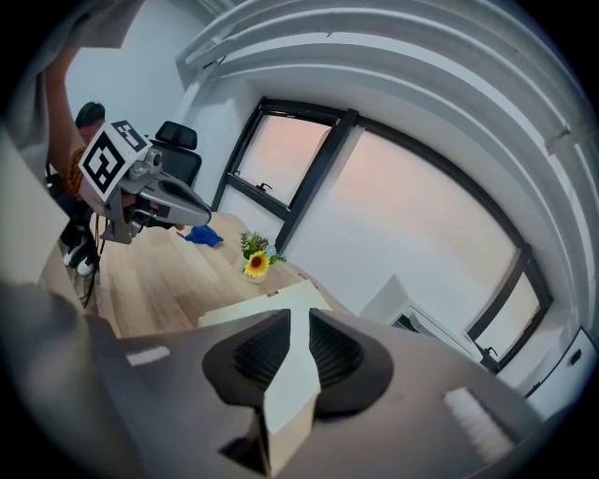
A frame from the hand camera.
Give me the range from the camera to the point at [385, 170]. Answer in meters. About 0.791 meters.
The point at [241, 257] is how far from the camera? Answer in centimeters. About 46.1 centimeters.
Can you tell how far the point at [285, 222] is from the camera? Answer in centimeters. About 101.7 centimeters.
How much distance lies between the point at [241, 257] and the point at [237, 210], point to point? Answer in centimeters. About 96.9 centimeters.
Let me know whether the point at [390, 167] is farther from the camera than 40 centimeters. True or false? True.
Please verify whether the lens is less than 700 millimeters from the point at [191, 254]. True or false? True.
